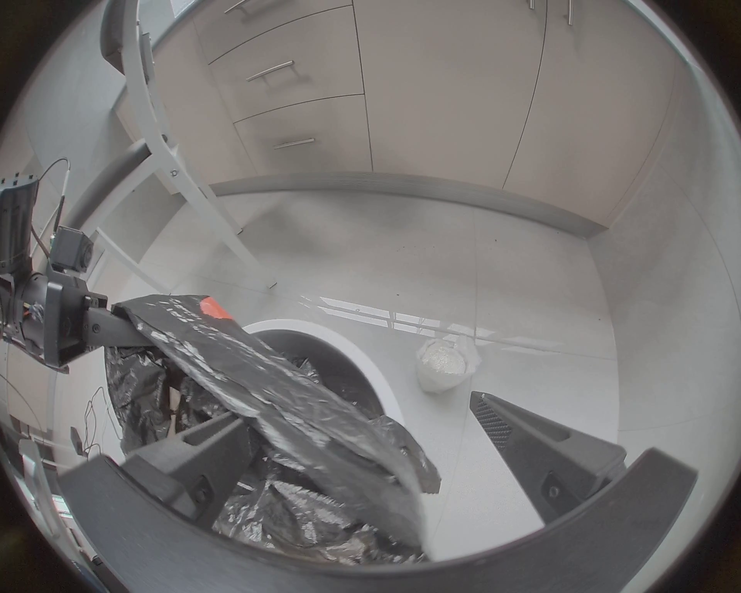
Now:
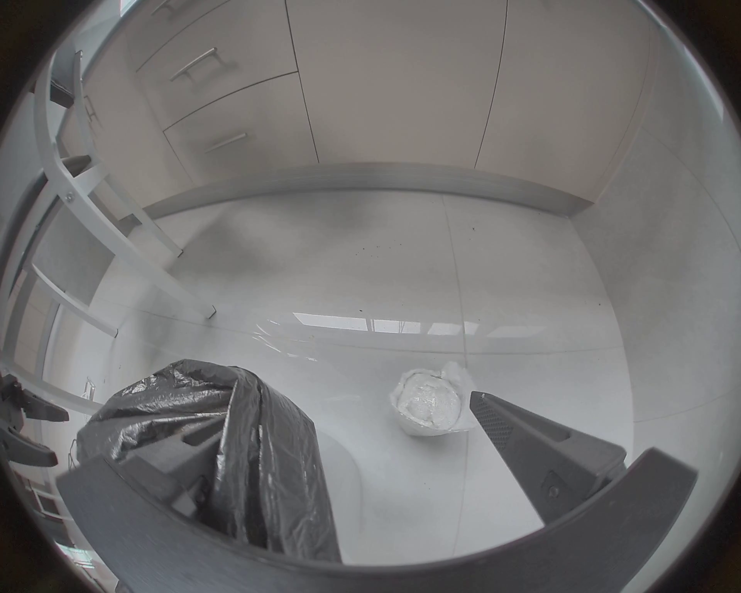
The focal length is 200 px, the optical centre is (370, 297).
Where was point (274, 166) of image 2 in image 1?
[334, 168]
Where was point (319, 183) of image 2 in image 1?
[369, 186]
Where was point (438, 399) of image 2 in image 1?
[449, 359]
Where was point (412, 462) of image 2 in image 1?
[423, 414]
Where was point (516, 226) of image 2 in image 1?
[535, 242]
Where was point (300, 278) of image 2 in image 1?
[351, 264]
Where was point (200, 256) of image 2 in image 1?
[260, 236]
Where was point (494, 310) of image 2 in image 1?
[503, 309]
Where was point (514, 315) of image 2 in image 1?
[519, 315]
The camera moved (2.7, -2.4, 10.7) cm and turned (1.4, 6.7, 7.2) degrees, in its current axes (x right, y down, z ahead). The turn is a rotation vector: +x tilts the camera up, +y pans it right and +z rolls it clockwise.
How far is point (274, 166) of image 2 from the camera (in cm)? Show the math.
Same point in image 1: (334, 168)
Lens distortion: too large to triangulate
Depth ≈ 44.3 cm
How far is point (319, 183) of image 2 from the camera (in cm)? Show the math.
Same point in image 1: (369, 186)
Lens distortion: too large to triangulate
Depth ≈ 55.0 cm
